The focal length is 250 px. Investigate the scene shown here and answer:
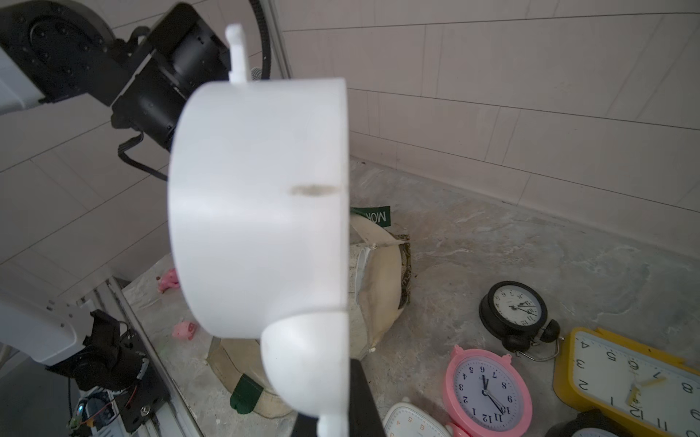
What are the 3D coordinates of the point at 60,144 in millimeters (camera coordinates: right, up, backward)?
(-598, 170, -522)

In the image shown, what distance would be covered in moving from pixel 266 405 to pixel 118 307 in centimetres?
48.5

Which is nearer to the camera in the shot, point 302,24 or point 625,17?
point 625,17

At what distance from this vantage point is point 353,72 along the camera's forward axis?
697 mm

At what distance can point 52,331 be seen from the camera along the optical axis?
1.050 feet

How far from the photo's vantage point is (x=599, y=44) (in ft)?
1.237

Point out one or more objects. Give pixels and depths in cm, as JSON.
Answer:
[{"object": "black round clock", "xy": [513, 306], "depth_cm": 40.3}, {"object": "yellow rectangular clock", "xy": [629, 381], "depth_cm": 33.6}]

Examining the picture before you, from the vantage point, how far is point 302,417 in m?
0.066

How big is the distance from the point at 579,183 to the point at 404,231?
35.8cm

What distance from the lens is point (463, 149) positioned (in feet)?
2.015

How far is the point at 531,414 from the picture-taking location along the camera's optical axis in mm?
342

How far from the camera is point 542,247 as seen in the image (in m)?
0.497

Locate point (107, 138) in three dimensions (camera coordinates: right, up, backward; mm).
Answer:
(-542, 199, -570)

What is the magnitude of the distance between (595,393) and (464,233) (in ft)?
1.001

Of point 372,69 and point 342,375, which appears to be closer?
point 342,375

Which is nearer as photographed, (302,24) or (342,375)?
(342,375)

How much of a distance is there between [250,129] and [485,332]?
1.593 feet

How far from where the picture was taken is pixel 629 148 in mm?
422
